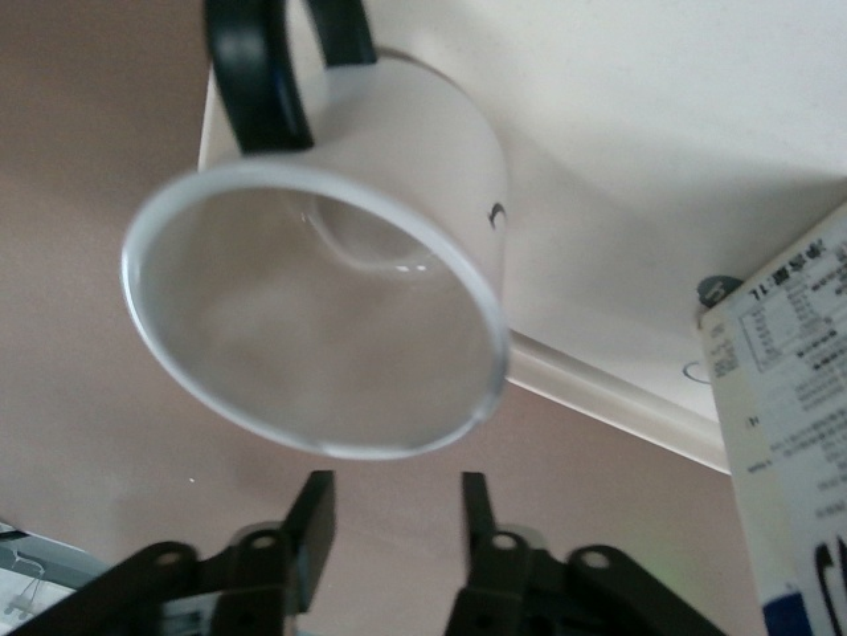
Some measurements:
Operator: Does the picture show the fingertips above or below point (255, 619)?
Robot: Above
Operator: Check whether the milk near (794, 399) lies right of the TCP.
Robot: Yes
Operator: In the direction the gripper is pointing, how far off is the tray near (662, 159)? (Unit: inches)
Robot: 0.5 inches
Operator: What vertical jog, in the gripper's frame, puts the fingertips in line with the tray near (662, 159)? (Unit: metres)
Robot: 0.115 metres up
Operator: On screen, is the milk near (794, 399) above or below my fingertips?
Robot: Above
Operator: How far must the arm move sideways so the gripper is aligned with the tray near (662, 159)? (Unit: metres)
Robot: 0.087 metres right
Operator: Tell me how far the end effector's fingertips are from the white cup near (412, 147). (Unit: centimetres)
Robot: 11.3 centimetres
